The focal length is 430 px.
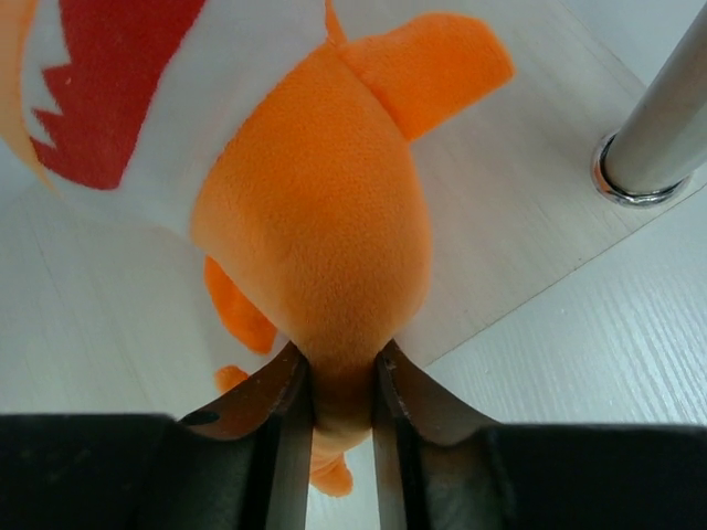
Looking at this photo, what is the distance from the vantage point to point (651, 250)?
5.84 inches

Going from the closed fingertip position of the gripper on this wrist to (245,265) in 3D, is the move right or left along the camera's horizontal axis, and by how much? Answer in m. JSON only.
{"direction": "left", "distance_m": 0.025}

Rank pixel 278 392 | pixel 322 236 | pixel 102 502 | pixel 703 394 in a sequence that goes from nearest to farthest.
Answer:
1. pixel 102 502
2. pixel 278 392
3. pixel 322 236
4. pixel 703 394

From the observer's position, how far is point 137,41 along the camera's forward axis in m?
0.093

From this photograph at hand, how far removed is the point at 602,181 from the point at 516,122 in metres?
0.038

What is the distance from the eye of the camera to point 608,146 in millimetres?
151

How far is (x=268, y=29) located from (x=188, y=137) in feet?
0.104

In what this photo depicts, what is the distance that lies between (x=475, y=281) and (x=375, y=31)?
118mm

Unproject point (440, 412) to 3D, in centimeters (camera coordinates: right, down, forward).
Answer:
(1.5, 2.4, 7.4)

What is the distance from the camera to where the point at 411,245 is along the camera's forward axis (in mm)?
113

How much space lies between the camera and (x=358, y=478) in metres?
0.166

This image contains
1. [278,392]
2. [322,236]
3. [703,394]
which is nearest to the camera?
[278,392]

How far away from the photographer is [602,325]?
15.1 centimetres

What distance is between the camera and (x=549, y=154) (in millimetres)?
159

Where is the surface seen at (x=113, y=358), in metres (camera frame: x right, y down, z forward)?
(-0.117, 0.044, 0.210)

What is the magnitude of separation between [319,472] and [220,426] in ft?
0.312

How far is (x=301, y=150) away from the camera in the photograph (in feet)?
0.343

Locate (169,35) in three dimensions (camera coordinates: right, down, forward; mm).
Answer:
(-40, -50, 92)

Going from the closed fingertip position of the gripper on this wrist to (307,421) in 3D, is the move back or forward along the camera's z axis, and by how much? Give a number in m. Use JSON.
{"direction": "back", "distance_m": 0.030}

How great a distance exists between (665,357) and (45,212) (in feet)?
0.974

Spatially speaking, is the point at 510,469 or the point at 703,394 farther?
the point at 703,394

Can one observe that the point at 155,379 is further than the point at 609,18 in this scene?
Yes

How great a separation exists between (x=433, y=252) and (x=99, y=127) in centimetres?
11.5

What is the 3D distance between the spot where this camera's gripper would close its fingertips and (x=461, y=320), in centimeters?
4.5

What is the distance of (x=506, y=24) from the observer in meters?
0.171

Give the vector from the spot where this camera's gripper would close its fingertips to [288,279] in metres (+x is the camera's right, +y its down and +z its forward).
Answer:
(-0.013, -0.017, -0.040)
